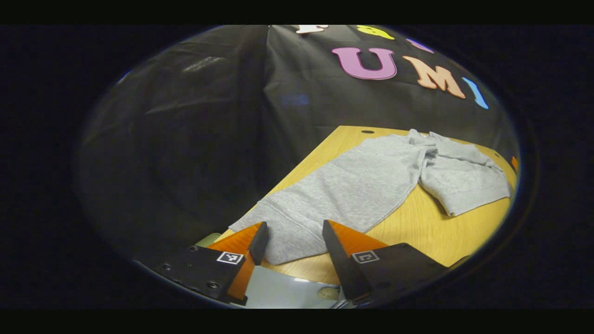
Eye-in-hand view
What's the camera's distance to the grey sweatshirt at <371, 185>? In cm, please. 20.2
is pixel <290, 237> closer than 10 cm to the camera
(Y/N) N
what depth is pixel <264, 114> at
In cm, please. 70.8
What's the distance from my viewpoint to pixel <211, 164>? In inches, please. 19.0
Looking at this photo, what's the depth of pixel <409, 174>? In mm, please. 209
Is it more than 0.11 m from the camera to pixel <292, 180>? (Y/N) Y
